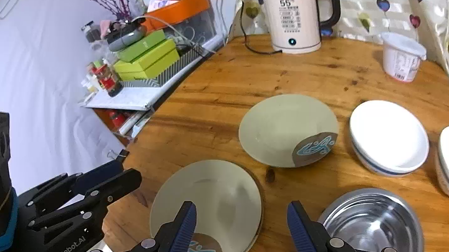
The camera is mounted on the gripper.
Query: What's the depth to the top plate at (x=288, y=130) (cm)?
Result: Maybe 28.6 cm.
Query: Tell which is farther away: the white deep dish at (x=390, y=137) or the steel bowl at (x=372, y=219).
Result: The white deep dish sits farther back.
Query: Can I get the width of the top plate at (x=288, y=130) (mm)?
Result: About 149 mm, judging by the image.
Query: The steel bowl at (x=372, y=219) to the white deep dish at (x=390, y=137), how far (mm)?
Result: Looks like 115 mm.
